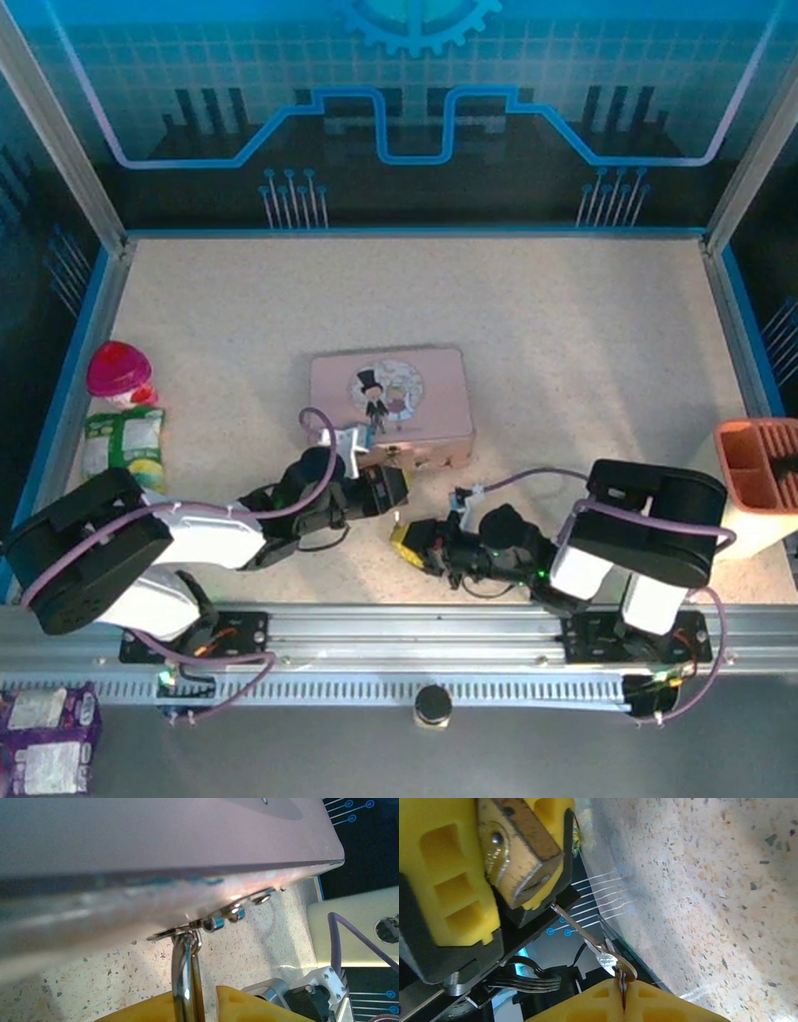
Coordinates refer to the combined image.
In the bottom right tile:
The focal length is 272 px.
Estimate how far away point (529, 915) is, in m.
0.106
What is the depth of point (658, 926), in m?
0.199
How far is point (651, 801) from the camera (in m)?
0.135
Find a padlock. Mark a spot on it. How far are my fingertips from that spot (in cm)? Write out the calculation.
Where the fingertips would meet: pixel (625, 995), depth ~ 9.3 cm
Padlock: pixel (513, 843), depth ~ 6.2 cm
Forward = object depth - fingertip depth = 6.2 - 9.3 = -3.1 cm
Right of the fingertips ~ -2.6 cm
Down from the fingertips ~ -4.6 cm
Total distance = sqrt(forward**2 + right**2 + down**2) = sqrt((-3.1)**2 + (-2.6)**2 + (-4.6)**2) = 6.1 cm
